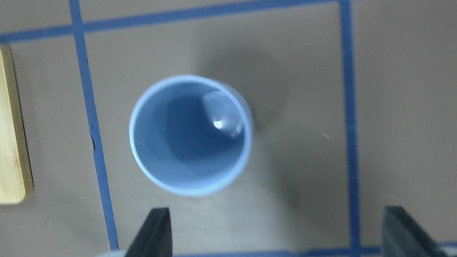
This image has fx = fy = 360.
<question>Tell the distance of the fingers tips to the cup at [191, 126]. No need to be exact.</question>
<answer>My estimate: 18 centimeters.</answer>
